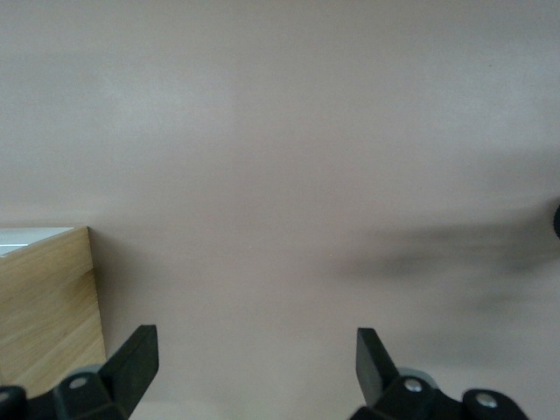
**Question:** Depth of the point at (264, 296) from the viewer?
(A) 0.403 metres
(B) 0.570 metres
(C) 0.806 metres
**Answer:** (B)

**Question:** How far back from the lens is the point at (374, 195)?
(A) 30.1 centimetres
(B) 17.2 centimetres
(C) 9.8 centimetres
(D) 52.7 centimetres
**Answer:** (D)

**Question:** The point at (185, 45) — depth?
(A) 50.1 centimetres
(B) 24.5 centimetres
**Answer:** (A)

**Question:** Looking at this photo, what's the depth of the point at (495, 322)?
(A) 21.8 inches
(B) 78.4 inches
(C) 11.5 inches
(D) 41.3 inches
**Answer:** (A)

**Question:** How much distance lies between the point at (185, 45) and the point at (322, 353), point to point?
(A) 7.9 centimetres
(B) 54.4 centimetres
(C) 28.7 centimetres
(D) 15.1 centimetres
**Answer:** (B)

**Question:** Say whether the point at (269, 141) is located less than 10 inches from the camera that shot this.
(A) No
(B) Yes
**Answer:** (A)

